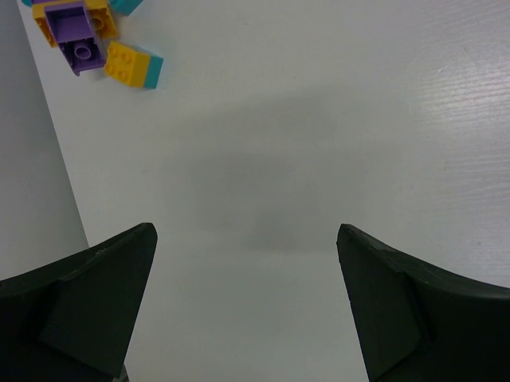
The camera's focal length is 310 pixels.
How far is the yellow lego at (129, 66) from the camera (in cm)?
26.6
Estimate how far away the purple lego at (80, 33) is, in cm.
26.2
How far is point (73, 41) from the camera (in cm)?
27.1
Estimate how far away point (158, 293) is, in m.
0.393
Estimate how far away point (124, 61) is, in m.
0.276
